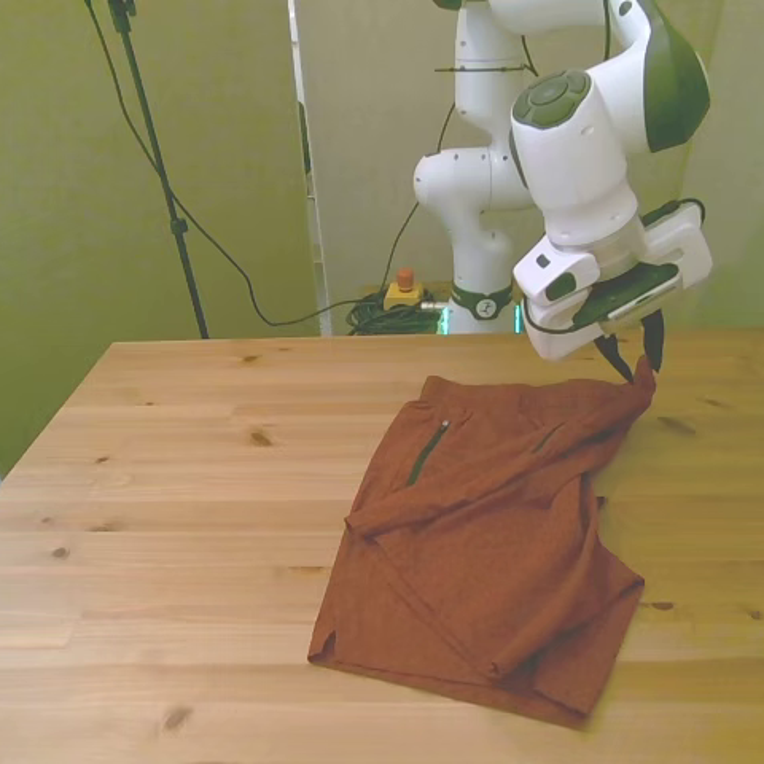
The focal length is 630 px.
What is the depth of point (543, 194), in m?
0.559
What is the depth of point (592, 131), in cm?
51.7
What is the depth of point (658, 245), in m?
0.617
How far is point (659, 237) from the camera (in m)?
0.614
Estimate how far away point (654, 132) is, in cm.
57.9
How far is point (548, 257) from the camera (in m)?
0.621
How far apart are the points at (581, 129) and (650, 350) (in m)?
0.287
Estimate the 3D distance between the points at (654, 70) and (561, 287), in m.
0.203
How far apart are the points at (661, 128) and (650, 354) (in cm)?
24.3
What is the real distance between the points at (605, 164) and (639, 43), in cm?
15.0
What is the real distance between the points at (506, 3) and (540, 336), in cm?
38.4
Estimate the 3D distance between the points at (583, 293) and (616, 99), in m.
0.177
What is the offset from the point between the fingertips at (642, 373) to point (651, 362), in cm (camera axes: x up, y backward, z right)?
1.2, 1.9, 0.3
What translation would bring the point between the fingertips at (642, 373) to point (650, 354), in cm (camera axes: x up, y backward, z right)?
2.1, 2.9, -0.3
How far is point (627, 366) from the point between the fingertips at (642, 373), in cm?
3.6
